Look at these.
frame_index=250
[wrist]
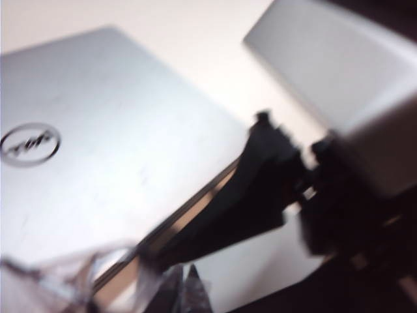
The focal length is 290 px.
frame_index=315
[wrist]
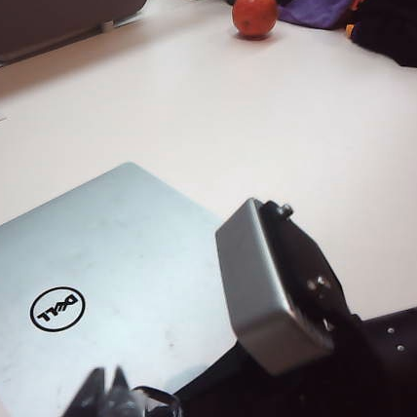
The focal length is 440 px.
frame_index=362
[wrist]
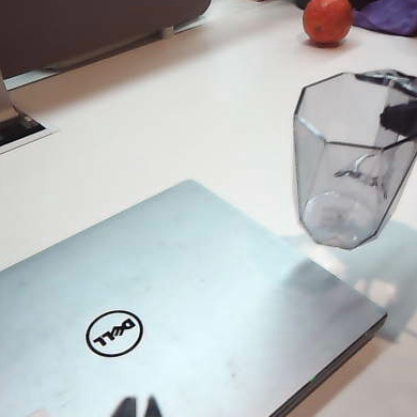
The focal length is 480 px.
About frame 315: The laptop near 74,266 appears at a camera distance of 35.8 cm.
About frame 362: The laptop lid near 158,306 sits 26.5 cm from the gripper's fingertips.
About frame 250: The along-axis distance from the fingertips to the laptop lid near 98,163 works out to 12.9 cm.
